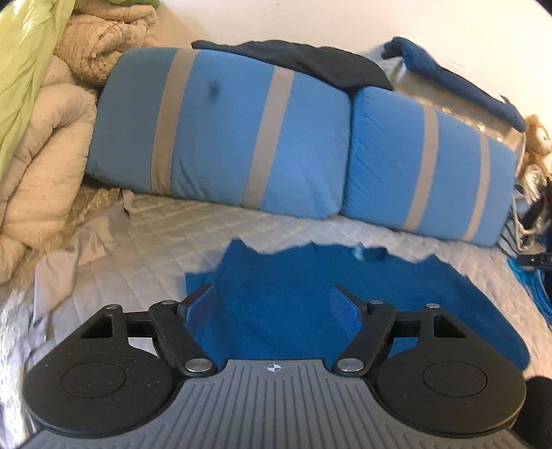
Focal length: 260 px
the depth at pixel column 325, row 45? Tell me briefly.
The estimated depth of pixel column 325, row 45 from the camera is 25.7 in.
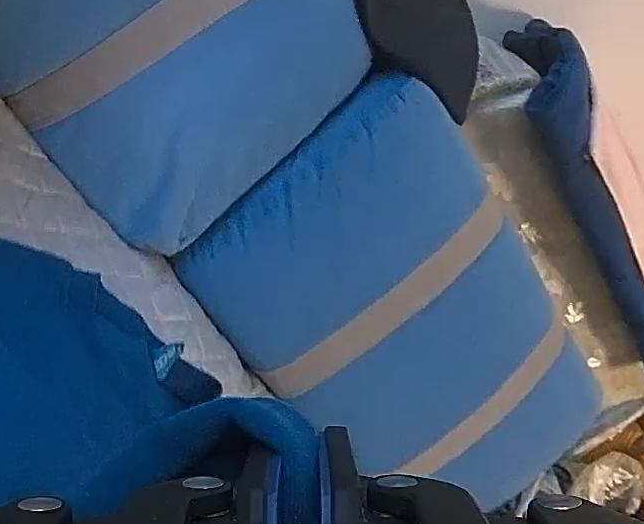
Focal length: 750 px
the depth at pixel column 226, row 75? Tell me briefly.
The estimated depth of pixel column 226, row 75 from the camera is 24.6 in.
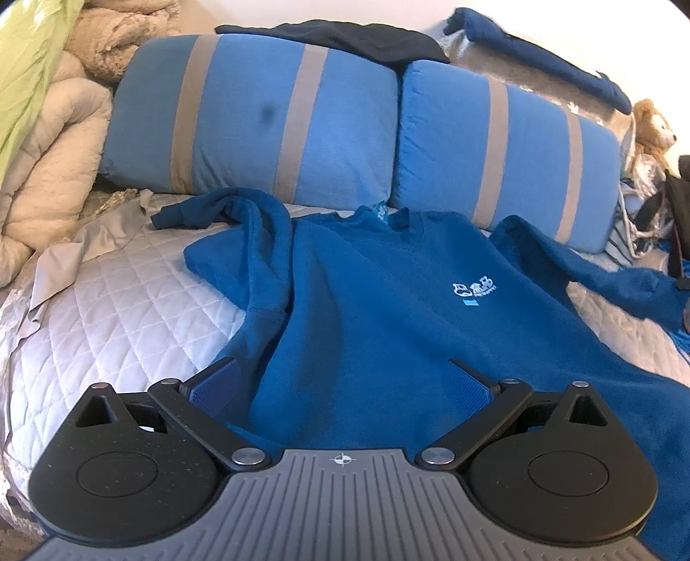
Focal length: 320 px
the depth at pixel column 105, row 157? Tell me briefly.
The estimated depth of pixel column 105, row 157 from the camera is 17.0 in.
